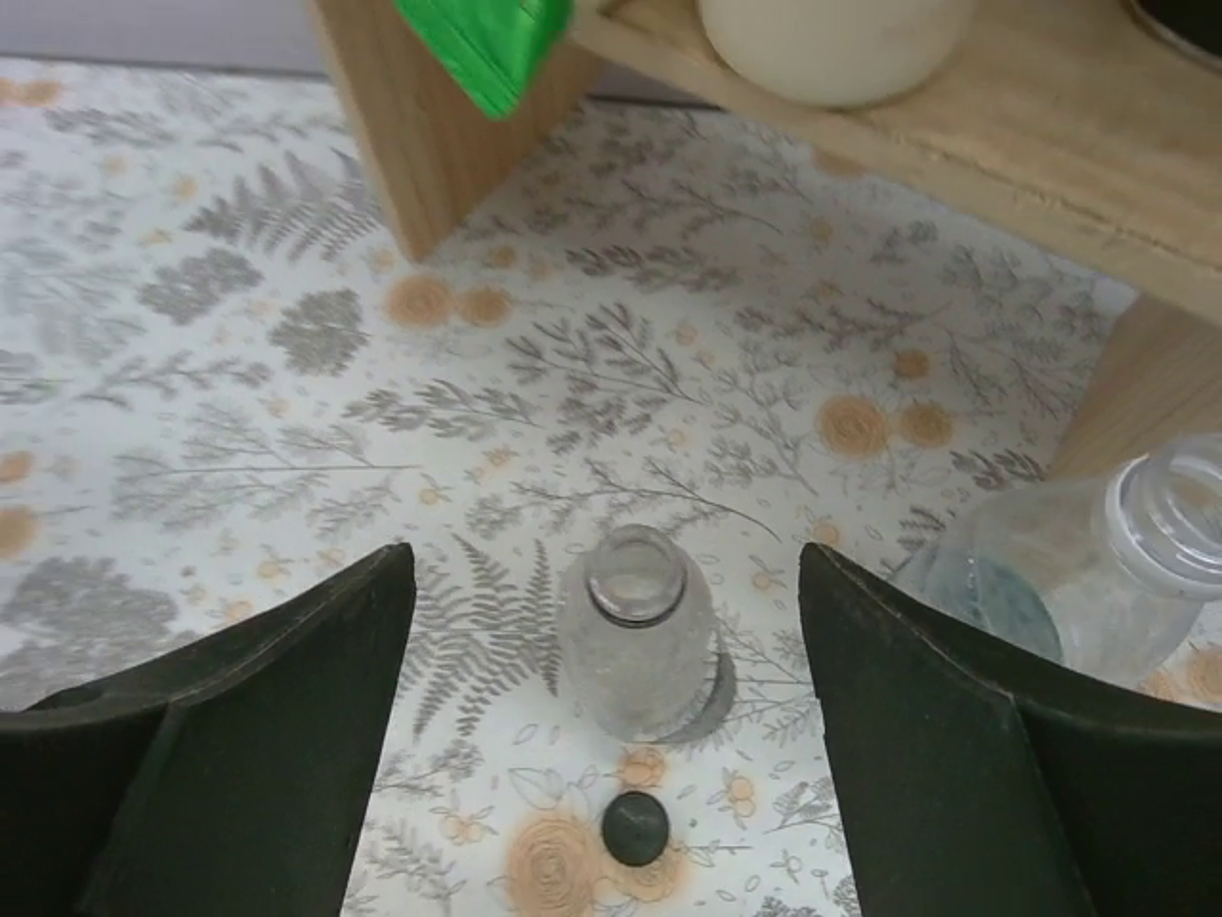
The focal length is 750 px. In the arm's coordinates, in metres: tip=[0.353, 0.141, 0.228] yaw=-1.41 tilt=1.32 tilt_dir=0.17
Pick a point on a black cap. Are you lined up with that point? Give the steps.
Black cap: at (634, 820)
Where the gripper would land if it went straight down: (616, 669)
Offset right in the picture: about 0.006 m
Offset up in the picture: about -0.046 m
Picture right, in the arm's axes = (cos(yaw), sin(yaw)) = (cos(-1.41), sin(-1.41)) = (0.160, -0.987)
Picture up, in the arm's axes = (-sin(yaw), cos(yaw)) = (0.987, 0.160)
Move = offset right * picture right + offset up * picture up = 0.006 * (0.160, -0.987) + (-0.046) * (0.987, 0.160) = (-0.044, -0.013) m
Goal = tip + move = (0.353, 0.141) + (-0.044, -0.013) = (0.309, 0.128) m
Length of the move = sqrt((-0.044)^2 + (-0.013)^2) = 0.046 m
Lined up (within 0.02 m)? 0.046 >= 0.02, so no
